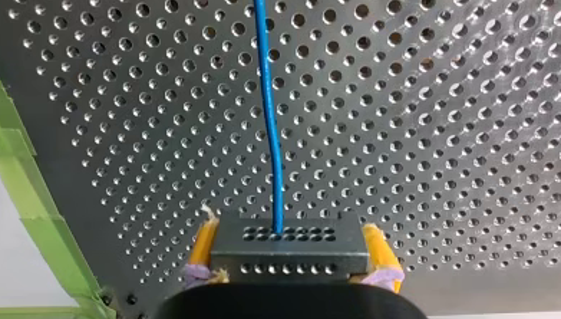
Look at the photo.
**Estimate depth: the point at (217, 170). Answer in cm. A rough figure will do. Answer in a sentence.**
It's roughly 35 centimetres from the lens.

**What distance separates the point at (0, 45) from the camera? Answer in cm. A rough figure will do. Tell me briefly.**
Somewhere near 31 centimetres.

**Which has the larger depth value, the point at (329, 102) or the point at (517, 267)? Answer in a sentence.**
It's the point at (517, 267).

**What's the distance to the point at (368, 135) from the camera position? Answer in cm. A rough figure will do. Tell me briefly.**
32 centimetres from the camera.

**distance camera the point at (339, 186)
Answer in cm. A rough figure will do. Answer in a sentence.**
It's 35 centimetres away.

